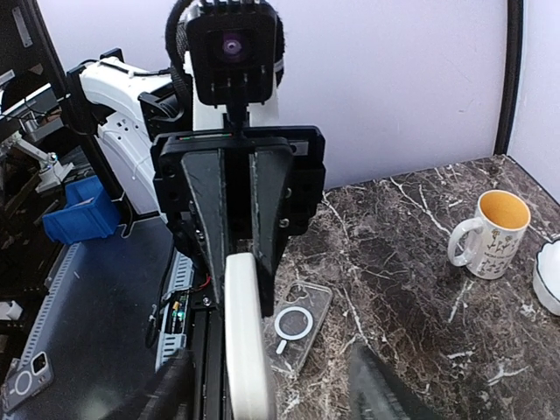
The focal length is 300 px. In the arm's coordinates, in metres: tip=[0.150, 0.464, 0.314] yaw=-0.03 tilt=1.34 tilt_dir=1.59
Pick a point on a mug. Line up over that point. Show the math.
Mug: pixel (496, 229)
Going straight down, the gripper lands at: (273, 363)
Gap right in the image ≈ 0.273 m
Gap up in the image ≈ 0.198 m
Image right, in the arm's axes = (cos(yaw), sin(yaw)) = (cos(-0.03), sin(-0.03)) = (1.000, -0.030)
Image up, in the arm's axes = (-sin(yaw), cos(yaw)) = (0.030, 1.000)
Move = gap right * image right + gap up * image up = 0.273 * (1.000, -0.030) + 0.198 * (0.030, 1.000) = (0.279, 0.190) m
New position = tip + move = (0.150, 0.464) + (0.279, 0.190) = (0.429, 0.654) m
Distance to move = sqrt(0.279^2 + 0.190^2) = 0.338 m
Lined up to begin with (within 0.02 m)? 0.338 >= 0.02, so no
